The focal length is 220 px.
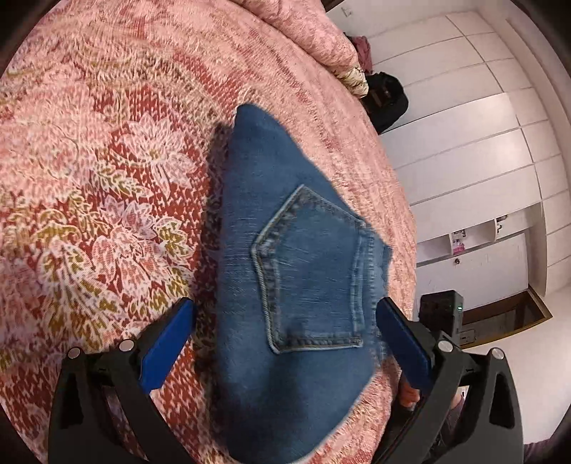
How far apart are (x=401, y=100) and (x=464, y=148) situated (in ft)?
2.68

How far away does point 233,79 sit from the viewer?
0.18 meters

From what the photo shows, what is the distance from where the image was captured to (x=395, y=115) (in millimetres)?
1696

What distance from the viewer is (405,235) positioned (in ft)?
2.67

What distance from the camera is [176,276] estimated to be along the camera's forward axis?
0.10m

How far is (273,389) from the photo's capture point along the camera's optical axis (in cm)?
9.7

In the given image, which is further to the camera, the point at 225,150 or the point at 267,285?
the point at 225,150

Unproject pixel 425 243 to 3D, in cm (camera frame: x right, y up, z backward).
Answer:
(178.6, -5.8, -237.9)

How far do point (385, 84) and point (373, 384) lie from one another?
7.892 feet

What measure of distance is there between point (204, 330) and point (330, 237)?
0.370 feet

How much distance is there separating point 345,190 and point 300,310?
24.4 cm

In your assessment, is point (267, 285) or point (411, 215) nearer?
point (267, 285)

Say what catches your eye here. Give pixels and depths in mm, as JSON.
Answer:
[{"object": "black bag", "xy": [387, 100], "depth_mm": 1664}, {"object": "back pocket", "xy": [314, 271], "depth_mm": 151}]

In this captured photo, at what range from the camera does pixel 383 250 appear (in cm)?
28.8

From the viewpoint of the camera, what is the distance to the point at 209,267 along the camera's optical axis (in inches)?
4.81

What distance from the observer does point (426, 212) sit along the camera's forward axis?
6.525 ft

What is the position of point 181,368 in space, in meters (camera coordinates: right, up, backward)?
(-0.052, -0.065, -0.088)

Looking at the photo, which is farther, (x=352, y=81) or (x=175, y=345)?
(x=352, y=81)
